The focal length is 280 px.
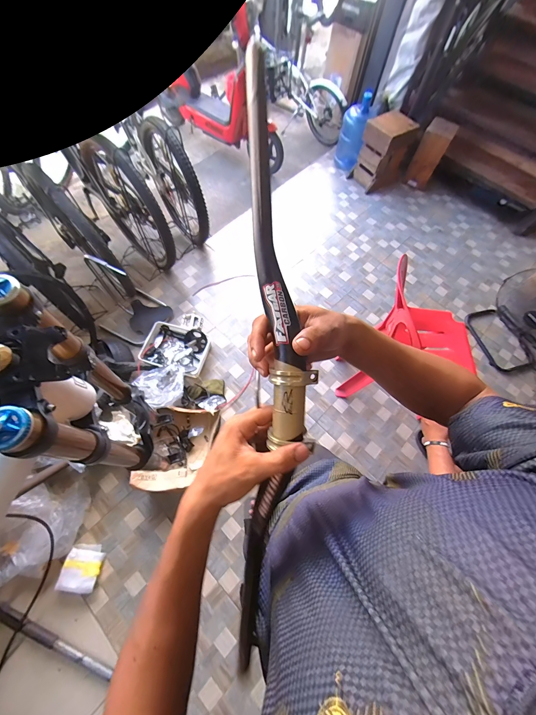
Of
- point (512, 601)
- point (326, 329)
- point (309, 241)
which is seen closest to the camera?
point (512, 601)

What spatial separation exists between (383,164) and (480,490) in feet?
8.838

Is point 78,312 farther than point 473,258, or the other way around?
point 473,258

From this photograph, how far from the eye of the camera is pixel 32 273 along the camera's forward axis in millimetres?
1177

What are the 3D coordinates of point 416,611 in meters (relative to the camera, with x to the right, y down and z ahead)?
(0.092, 0.156, 0.172)

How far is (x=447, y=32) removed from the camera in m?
1.782

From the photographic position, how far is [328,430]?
1.443 metres

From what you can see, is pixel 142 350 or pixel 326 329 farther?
pixel 142 350

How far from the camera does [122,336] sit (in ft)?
5.251

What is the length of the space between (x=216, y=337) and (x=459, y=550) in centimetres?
151.6

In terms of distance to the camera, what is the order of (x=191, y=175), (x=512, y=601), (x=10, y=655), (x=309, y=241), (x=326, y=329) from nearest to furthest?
(x=512, y=601) < (x=326, y=329) < (x=10, y=655) < (x=191, y=175) < (x=309, y=241)

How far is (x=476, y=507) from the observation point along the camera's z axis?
0.204m

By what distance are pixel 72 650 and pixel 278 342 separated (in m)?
1.507

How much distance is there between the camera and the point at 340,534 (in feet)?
0.956

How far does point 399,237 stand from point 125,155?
1.864m

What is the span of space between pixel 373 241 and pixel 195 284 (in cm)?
135.8

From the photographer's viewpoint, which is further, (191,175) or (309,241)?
(309,241)

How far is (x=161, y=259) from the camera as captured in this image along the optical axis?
66.76 inches

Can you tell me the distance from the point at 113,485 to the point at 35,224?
1.759m

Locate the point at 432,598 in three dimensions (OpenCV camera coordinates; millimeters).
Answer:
(101, 148, 172)

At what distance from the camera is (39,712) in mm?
971

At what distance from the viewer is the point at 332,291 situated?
1.869 m

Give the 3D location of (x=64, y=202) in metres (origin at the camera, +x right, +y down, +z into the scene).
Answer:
(-0.873, -0.667, 1.195)
